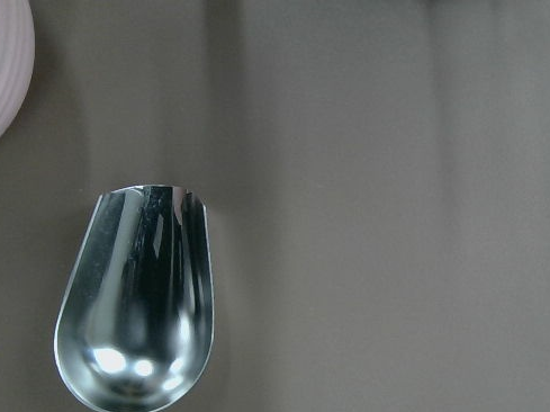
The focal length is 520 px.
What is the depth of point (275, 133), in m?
0.352
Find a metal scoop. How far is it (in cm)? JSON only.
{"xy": [134, 331], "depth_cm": 31.9}
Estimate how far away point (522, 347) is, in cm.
35.7
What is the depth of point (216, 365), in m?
0.360
